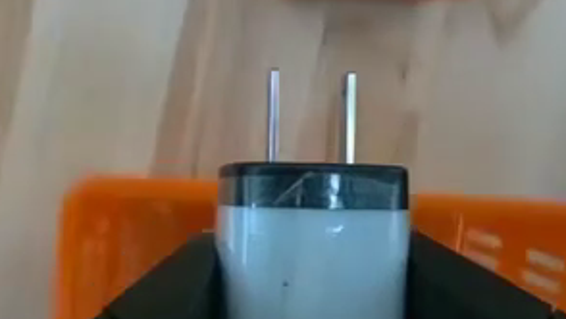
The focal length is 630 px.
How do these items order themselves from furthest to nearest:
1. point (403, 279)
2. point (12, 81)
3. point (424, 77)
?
point (424, 77) → point (12, 81) → point (403, 279)

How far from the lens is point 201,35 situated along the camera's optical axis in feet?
0.637

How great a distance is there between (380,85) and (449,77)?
2.7 cm

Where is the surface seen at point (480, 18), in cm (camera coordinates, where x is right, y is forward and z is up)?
(7.0, 22.3, 5.0)

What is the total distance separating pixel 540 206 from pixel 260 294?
0.376 feet

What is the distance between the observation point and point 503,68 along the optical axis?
0.228m

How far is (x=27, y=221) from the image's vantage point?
18.7 centimetres

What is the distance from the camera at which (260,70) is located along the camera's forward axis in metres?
0.202

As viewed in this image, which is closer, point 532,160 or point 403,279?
point 403,279

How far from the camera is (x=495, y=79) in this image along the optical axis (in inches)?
8.99

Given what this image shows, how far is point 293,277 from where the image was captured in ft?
0.277

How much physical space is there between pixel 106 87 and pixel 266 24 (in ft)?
0.178

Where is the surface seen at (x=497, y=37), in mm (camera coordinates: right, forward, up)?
(77, 226, 44)

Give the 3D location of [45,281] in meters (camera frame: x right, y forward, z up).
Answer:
(-0.074, 0.191, -0.038)

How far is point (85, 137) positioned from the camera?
0.618 feet

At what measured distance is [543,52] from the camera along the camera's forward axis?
233mm

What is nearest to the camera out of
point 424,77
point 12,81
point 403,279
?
point 403,279

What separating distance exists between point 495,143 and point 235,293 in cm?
16.8

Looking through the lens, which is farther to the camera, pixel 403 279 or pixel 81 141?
pixel 81 141

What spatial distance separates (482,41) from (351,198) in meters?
0.159

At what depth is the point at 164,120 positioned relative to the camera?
195 mm

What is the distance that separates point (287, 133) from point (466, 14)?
0.253 feet

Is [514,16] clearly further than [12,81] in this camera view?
Yes
